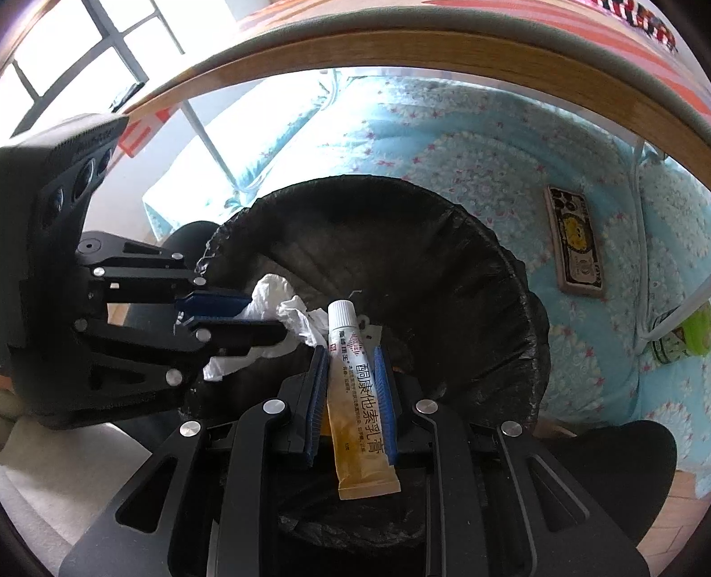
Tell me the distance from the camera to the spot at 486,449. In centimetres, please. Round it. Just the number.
6
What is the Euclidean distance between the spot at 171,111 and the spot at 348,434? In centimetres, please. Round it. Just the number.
50
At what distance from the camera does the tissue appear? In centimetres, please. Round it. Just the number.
14
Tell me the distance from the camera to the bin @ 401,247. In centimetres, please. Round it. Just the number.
18
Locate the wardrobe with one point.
wardrobe not visible
